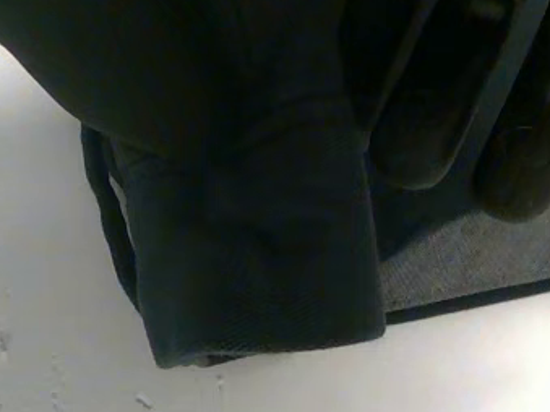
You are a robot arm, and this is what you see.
(1) Could you check if point (116, 347) is closer to the camera than 3 in?
(a) Yes (b) No
Solution: (b)
(2) Guess how far point (44, 297) is from the lens.
(a) 3 in (b) 5 in (c) 8 in
Solution: (b)
(3) Distance of point (416, 242) from the lens?
(a) 7 in (b) 61 in (c) 30 in (d) 14 in
Solution: (a)
(4) how far between point (523, 309) and point (310, 369)
Solution: 3 in.
(5) Taking 5 in as the threshold, is point (523, 309) beyond it from the camera?
(a) No (b) Yes
Solution: (b)
(6) Please determine how far apart point (416, 242) and point (116, 347) are.
(a) 1 in (b) 3 in (c) 7 in (d) 2 in
Solution: (b)
(7) distance from camera to point (417, 359)?
(a) 7 in (b) 3 in (c) 2 in (d) 5 in
Solution: (a)
